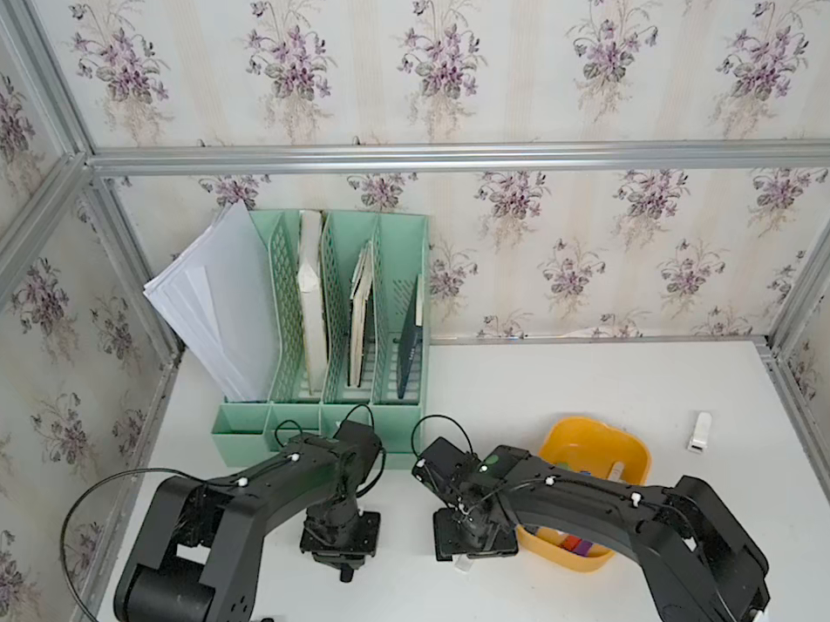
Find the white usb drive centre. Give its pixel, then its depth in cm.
(445, 580), 92.4 cm
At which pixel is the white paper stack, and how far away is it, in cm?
(221, 296), 96.5 cm
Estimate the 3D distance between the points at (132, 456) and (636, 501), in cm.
91.4
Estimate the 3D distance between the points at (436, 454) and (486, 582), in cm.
25.6
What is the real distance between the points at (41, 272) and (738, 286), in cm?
115.0
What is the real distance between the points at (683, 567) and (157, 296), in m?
0.768
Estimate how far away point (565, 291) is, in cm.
120.7
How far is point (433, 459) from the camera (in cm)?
76.9
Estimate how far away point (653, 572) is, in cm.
53.2
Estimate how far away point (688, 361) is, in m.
1.236
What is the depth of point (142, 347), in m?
1.174
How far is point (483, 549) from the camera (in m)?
0.842
